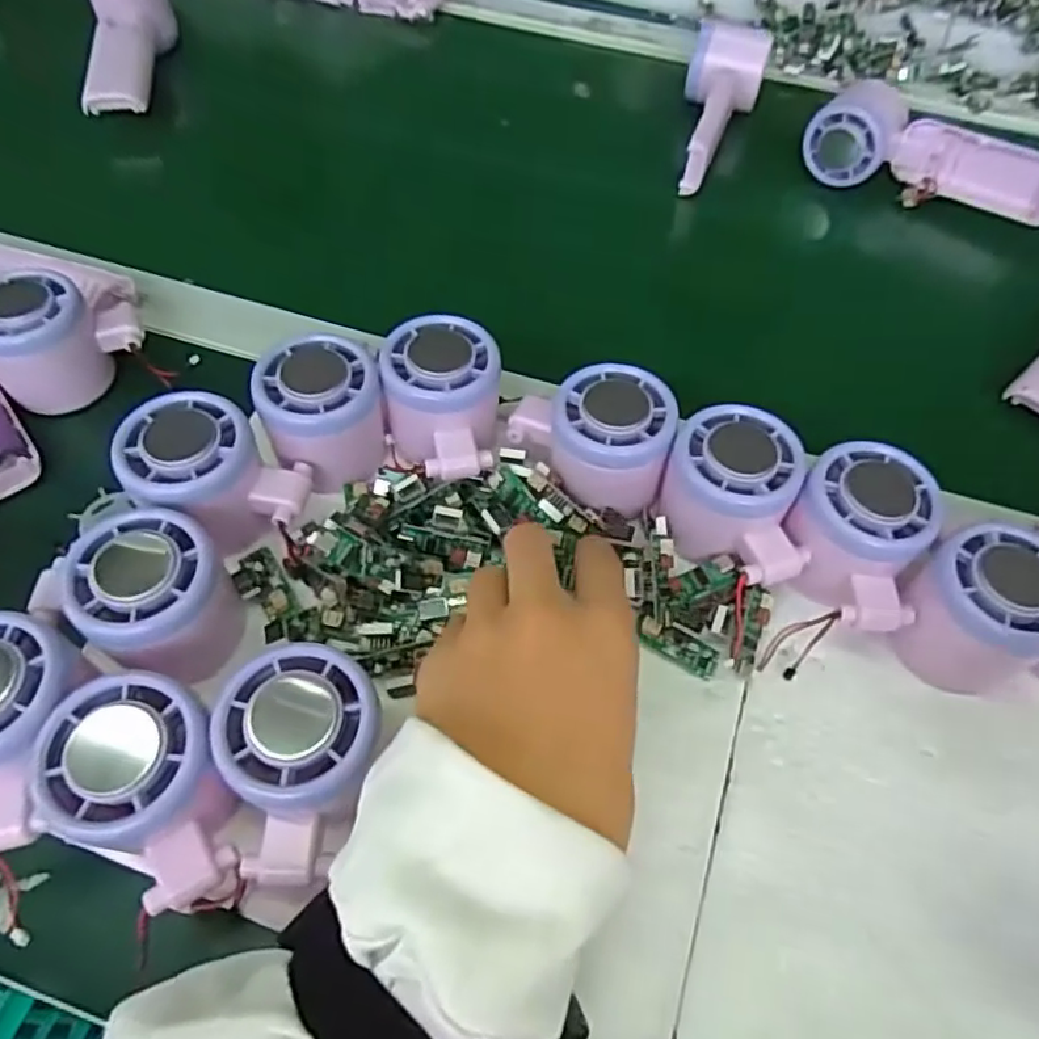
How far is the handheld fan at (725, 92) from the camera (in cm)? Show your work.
Opposite edges: (738, 24), (686, 196)
Actual span ≈ 13.1 cm
Apparent span = √((738 - 686)² + (196 - 24)²) = 180 px
Focal length ≈ 780 px
Depth = focal length · actual span / apparent span = 780 · 13.1 / 180 = 56.8 cm
